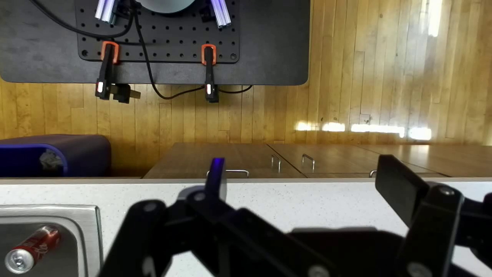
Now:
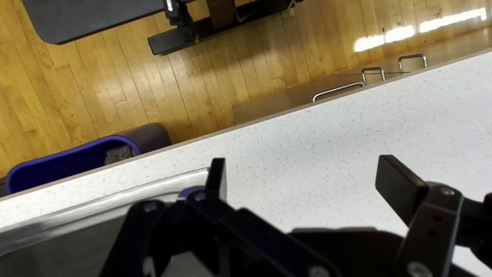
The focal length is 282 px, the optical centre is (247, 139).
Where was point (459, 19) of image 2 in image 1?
[383, 131]
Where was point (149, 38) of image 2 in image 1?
hidden
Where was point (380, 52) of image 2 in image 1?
[315, 136]
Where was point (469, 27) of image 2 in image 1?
[389, 139]
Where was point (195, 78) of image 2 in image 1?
[152, 108]
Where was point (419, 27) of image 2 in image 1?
[350, 126]
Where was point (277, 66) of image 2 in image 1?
[226, 120]
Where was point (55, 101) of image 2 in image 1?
[14, 88]
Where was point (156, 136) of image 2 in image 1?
[96, 150]
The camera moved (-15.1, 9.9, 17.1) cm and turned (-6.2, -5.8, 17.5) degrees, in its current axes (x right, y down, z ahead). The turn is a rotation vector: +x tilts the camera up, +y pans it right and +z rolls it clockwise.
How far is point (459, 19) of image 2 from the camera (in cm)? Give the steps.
In image 1: (383, 131)
Lens distortion: small
With the camera's turn undone = (383, 131) rotated by (6.2, 5.8, -17.5) degrees = (408, 51)
Disparity in x = 408 − 459 = -51 px
Pixels from centre = 408 − 247 = 161 px
Depth = (focal length × move right − pixels from centre × move ahead) ÷ disparity = (282 × (-15.1) − 161 × 17.1) ÷ (-51) = (-4258.2 − 2753.1) ÷ (-51) = -7011.3 ÷ (-51) = 137.5 cm
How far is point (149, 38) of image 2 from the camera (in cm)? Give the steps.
In image 1: hidden, so can't triangulate
Depth by eye ≈ 114.3 cm
